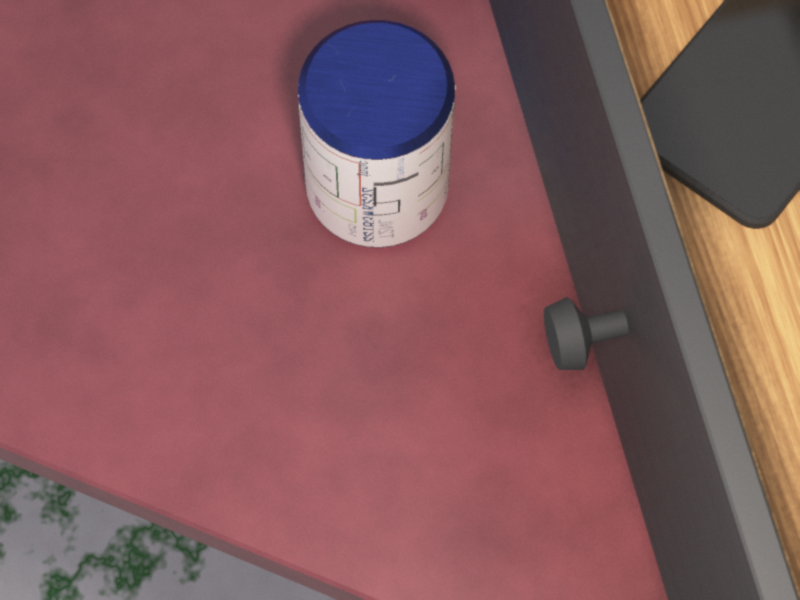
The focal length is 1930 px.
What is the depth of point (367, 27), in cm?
91.6
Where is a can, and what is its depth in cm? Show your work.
Position in the image: (376, 131)
Opposite edges: (301, 134), (451, 134)
Span in pixels = 451 - 301 = 150 px
Actual span ~ 7.1 cm
Distance from the camera = focal length * actual span / span in pixels = 1930 * 7.1 / 150 = 91.4 cm
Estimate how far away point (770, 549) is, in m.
0.62
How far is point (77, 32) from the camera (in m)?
1.04
